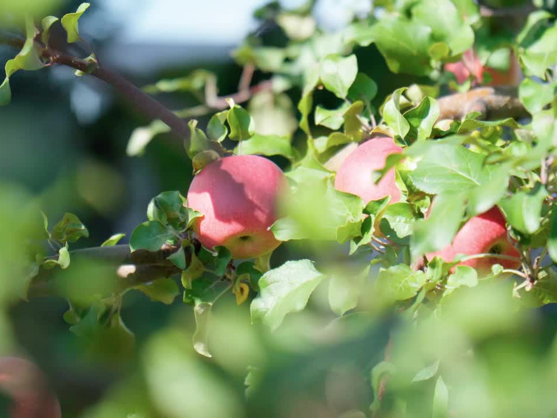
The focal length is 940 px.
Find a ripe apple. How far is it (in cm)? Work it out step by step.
Location: (238, 204)
Opposite edges: (236, 258), (238, 155)
Size in the image = √((238 - 236)² + (258 - 155)²) = 103 px
Real size ≈ 7.8 cm
Distance from the camera = focal length × real size / size in the image = 940 × 7.8 / 103 = 71.2 cm
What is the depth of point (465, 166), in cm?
58.1
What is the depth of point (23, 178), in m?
0.358
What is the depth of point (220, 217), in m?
0.706
